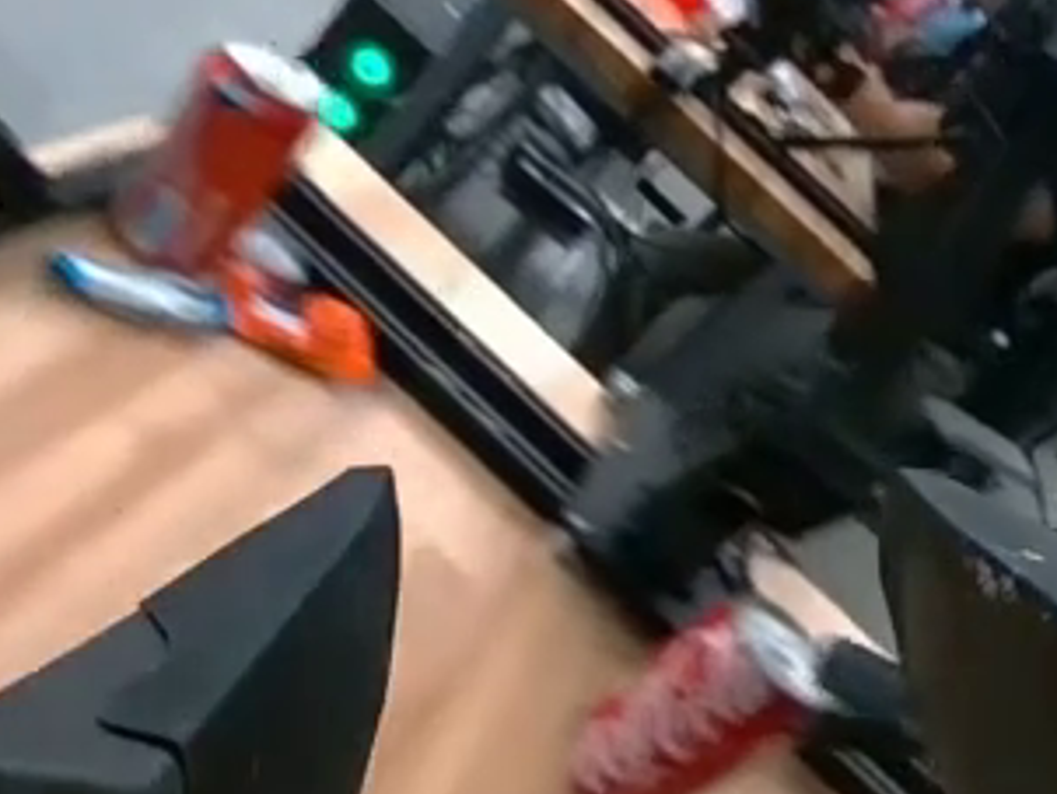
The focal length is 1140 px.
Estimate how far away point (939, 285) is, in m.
0.62
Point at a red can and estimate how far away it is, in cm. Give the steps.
Position in the image: (211, 176)
Edges: (155, 266), (280, 56)
Span in the image = sqrt((280 - 155)**2 + (266 - 56)**2) = 244 px
Actual span ~ 12.6 cm
Distance from the camera = focal length * actual span / span in the image = 1140 * 12.6 / 244 = 58.9 cm
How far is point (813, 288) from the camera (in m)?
1.58
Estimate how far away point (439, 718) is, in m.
0.52
